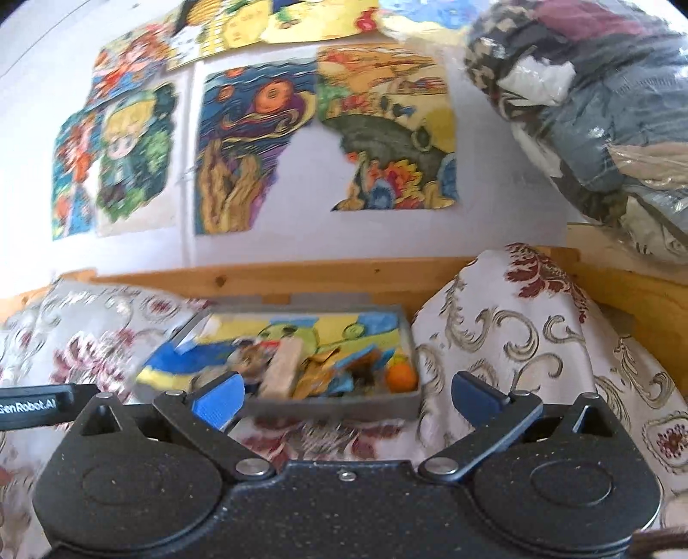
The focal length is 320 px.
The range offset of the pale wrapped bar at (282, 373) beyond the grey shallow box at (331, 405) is 0.053m.
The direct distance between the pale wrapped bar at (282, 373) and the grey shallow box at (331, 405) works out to 0.084m.
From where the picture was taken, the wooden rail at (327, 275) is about 0.551m away.
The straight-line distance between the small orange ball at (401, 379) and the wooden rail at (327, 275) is 0.268m.
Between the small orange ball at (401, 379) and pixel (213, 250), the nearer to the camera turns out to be the small orange ball at (401, 379).
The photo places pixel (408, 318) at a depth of 0.551m.
